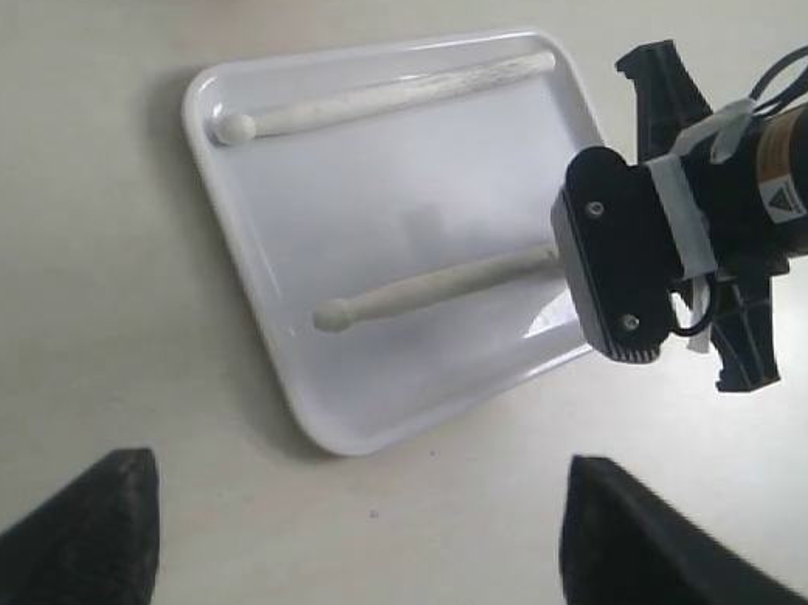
Operator: Distance between end-effector fingertips and the tray located at (354, 207), in millimetres? Just the number.
Robot: 280
Operator: Report the horizontal and vertical correction that brings the gripper in line with the drumstick located at (405, 93). [millimetres] Just the number. Positive means right and up.
Robot: (+21, +33)
Operator: The drumstick located at (405, 93): still ahead of the fingertips after they advance 200 millimetres in the direction they face? (yes/no)
Robot: Yes.
